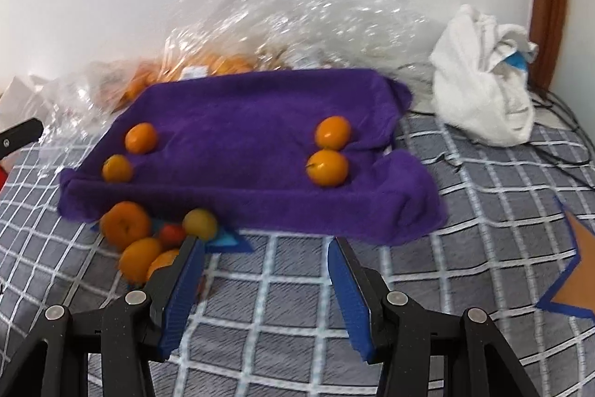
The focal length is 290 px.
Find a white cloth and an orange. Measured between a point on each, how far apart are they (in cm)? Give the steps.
White cloth: at (480, 94), depth ≈ 21.7 cm
Orange: at (325, 167), depth ≈ 22.5 cm
Difference across the image ≈ 17.9 cm
Depth difference = 22.5 - 21.7 = 0.8 cm
Straight-line distance = √(difference across the image² + depth difference²) = √(17.9² + 0.8²) = 17.9 cm
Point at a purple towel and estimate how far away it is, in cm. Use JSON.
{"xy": [236, 146], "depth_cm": 30.6}
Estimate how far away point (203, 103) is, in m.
0.383
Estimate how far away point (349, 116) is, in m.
0.309
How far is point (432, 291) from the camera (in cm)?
15.8
